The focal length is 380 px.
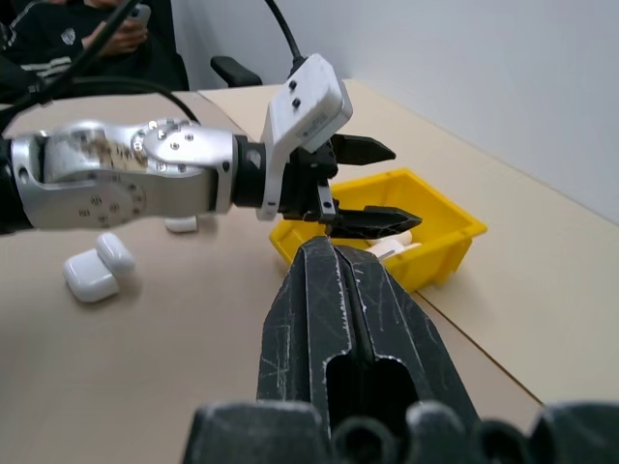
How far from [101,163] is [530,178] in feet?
2.16

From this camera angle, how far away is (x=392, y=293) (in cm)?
7.0

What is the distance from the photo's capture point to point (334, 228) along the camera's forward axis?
0.958 feet

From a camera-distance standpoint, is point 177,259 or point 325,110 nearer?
point 325,110

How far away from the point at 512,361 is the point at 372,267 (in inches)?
12.76

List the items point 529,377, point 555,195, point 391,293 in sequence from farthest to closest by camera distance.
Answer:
point 555,195, point 529,377, point 391,293

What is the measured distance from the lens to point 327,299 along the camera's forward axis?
0.07m

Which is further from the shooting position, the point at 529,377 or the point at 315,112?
the point at 529,377

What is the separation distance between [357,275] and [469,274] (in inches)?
15.18

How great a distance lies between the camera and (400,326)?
0.209ft

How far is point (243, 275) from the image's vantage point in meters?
0.37

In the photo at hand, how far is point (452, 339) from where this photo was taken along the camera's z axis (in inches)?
13.42

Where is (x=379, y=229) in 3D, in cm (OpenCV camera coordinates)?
(6.0, -0.1, 30.4)

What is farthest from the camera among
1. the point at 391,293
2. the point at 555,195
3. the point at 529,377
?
the point at 555,195

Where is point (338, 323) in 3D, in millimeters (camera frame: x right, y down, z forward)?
(6, 15, 62)

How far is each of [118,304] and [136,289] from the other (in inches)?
0.80

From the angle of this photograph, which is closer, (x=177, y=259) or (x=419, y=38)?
(x=177, y=259)

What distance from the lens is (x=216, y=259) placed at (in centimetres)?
38.6

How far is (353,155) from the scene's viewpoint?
0.33 m

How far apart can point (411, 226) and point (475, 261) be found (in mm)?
163

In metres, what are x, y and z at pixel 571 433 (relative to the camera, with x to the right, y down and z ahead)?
(0.030, 0.023, 0.042)

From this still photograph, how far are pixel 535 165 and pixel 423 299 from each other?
37.9 centimetres

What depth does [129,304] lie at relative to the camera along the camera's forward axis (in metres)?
0.33
